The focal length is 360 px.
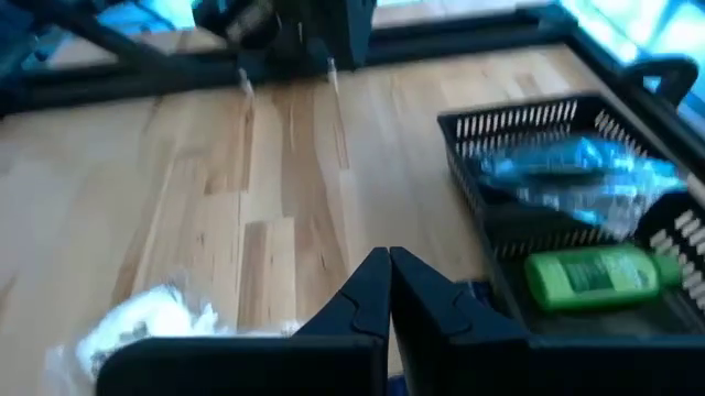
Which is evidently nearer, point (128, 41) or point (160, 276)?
point (160, 276)

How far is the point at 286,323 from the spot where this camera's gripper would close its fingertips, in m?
0.177

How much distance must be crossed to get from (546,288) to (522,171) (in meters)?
0.083

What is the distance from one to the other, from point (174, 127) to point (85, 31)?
5.12 inches

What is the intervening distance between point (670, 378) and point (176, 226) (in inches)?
13.63

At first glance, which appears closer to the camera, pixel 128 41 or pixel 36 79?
pixel 128 41

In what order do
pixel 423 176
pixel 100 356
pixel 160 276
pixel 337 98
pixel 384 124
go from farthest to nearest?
pixel 337 98, pixel 384 124, pixel 423 176, pixel 160 276, pixel 100 356

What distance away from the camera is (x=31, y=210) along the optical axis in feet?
1.128

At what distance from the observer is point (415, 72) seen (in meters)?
0.451

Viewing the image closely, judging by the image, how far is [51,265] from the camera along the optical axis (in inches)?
11.90

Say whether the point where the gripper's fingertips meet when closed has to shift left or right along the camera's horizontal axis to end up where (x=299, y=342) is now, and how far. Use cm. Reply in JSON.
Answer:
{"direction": "left", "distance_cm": 1.7}

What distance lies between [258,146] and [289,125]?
0.141 feet

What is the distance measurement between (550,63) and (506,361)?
1.619 ft

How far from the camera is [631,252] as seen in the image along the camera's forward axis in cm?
24.7

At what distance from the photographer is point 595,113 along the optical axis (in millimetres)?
324

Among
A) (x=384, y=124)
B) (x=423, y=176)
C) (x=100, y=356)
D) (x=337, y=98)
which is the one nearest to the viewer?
(x=100, y=356)

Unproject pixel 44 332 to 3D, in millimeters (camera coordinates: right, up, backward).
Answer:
(-236, -100, -265)

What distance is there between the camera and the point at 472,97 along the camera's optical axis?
0.411m

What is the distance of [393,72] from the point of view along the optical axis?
0.455 m

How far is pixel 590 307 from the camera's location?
9.45 inches

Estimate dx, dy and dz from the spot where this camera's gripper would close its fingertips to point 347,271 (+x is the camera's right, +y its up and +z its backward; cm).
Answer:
(-2.1, -3.8, -17.3)

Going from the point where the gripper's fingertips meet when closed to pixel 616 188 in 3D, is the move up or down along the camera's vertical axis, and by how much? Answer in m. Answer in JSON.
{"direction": "up", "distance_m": 0.025}

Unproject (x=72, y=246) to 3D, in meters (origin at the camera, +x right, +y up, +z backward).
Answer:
(-0.254, -0.043, -0.313)

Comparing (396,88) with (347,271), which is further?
(396,88)

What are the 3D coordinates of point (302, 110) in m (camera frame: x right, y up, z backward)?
(-0.067, 0.102, -0.416)

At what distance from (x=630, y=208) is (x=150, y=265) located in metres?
0.354

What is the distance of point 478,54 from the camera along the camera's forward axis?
467 mm
